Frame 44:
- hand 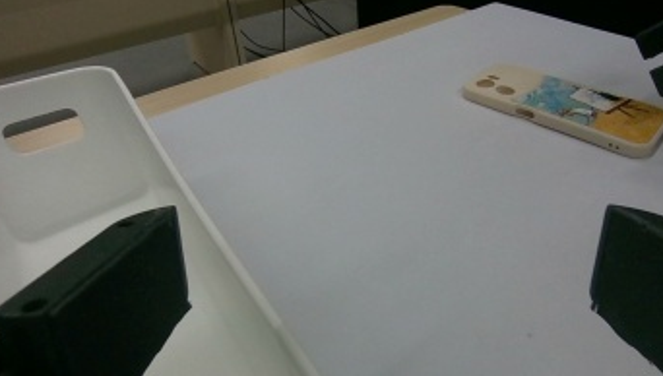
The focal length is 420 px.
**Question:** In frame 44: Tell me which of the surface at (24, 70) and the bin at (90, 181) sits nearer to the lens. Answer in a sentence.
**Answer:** The bin at (90, 181) is closer to the camera.

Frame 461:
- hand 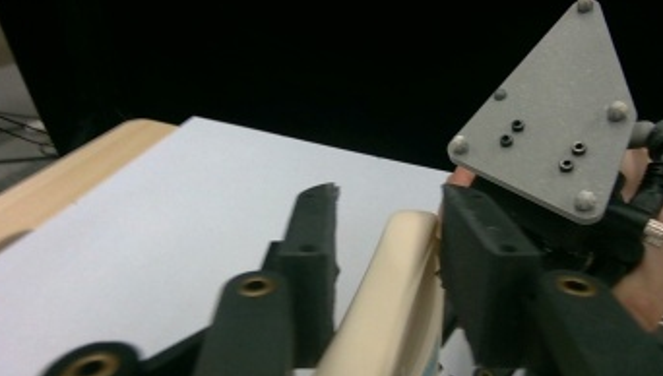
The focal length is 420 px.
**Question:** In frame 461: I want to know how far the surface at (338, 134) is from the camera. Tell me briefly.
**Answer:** 113.7 centimeters or so.

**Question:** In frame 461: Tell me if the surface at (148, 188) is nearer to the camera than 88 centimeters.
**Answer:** yes

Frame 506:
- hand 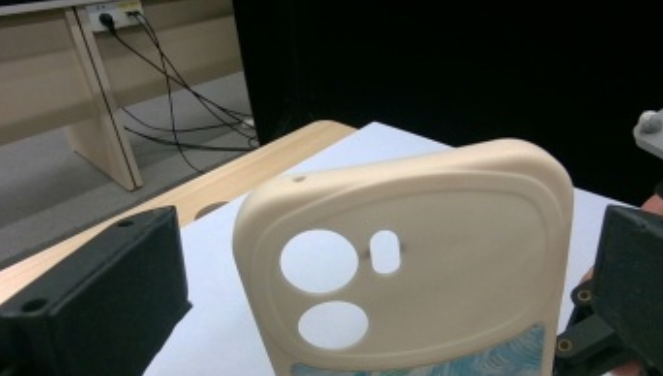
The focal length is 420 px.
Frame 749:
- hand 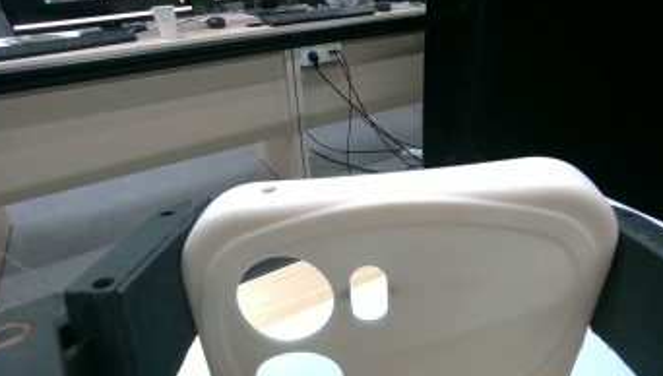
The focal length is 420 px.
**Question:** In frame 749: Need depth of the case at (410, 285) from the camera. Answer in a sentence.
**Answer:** That's 7.9 centimeters.

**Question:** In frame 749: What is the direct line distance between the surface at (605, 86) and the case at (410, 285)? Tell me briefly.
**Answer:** About 123.0 centimeters.

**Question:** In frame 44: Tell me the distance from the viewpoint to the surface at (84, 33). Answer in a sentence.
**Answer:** I'd say 143.8 centimeters.

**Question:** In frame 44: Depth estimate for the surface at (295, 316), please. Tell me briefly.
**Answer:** 22.7 centimeters, roughly.

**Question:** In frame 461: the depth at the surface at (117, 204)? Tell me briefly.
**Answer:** About 40.8 centimeters.

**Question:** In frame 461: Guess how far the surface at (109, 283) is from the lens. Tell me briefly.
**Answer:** 33.0 centimeters or so.

